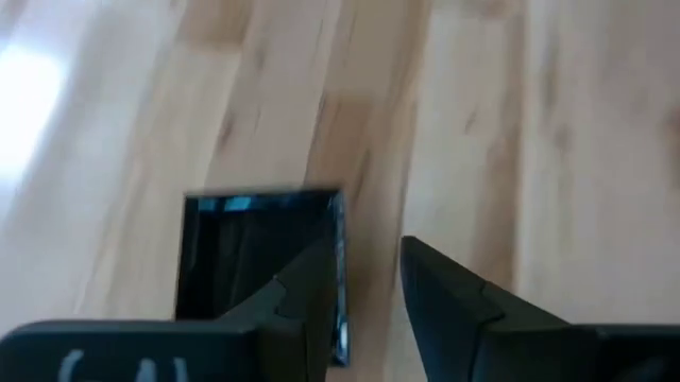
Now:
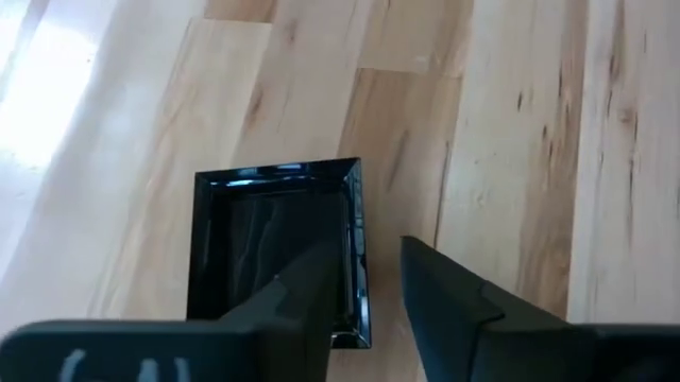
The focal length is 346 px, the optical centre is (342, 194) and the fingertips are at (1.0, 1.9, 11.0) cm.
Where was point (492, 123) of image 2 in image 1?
[444, 144]
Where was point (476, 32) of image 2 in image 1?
[429, 63]
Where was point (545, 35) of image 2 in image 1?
[489, 65]
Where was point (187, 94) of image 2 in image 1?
[159, 119]
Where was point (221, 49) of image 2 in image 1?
[193, 74]
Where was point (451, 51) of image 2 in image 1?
[407, 78]
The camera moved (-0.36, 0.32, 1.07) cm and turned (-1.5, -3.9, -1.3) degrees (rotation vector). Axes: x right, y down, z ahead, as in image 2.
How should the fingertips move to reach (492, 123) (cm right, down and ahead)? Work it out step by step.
In image 1: (444, 144)
Lens distortion: small
With the camera's turn undone = (444, 144) rotated by (1.5, 3.9, 1.3) degrees = (472, 136)
Disparity in x = 472 - 492 = -20 px
Pixels from centre = 472 - 342 = 130 px
Depth = (focal length * move right - pixels from centre * move ahead) / disparity = (346 * (-0.36) - 130 * 1.07) / (-20) = (-124.56 - 139.1) / (-20) = -263.66 / (-20) = 13.2 cm
Right of the camera = (x - centre x) * depth / focal length = (492 - 342) * 13.2 / 346 = 5.7 cm
Down from the camera = (y - centre y) * depth / focal length = (123 - 194) * 13.2 / 346 = -2.7 cm
Offset = (right, down, depth) - fingertips = (5.7, -2.7, 13.2) - (1.0, 1.9, 11.0) = (4.7, -4.6, 2.2) cm
Would closing now pinch that exact spot? no
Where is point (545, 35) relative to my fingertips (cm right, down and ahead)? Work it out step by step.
In image 1: (489, 65)
Lens distortion: small
With the camera's turn undone = (489, 65) rotated by (1.5, 3.9, 1.3) degrees = (523, 54)
Disparity in x = 523 - 545 = -22 px
Pixels from centre = 523 - 342 = 181 px
Depth = (focal length * move right - pixels from centre * move ahead) / disparity = (346 * (-0.36) - 181 * 1.07) / (-22) = (-124.56 - 193.67) / (-22) = -318.23 / (-22) = 14.5 cm
Right of the camera ~ 8.6 cm
Down from the camera ~ -6.8 cm
Offset = (right, down, depth) - fingertips = (8.6, -6.8, 14.5) - (1.0, 1.9, 11.0) = (7.6, -8.7, 3.5) cm
Would closing now pinch that exact spot? no
